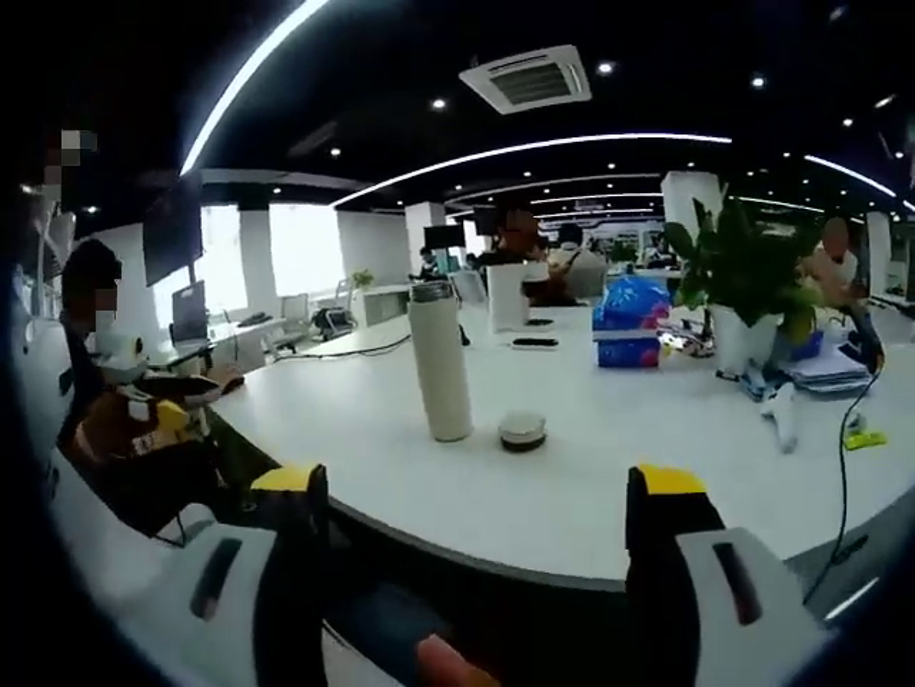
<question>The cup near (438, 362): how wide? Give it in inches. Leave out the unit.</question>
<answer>2.5</answer>
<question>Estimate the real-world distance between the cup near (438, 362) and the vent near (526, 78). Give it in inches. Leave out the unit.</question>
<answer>110.7</answer>
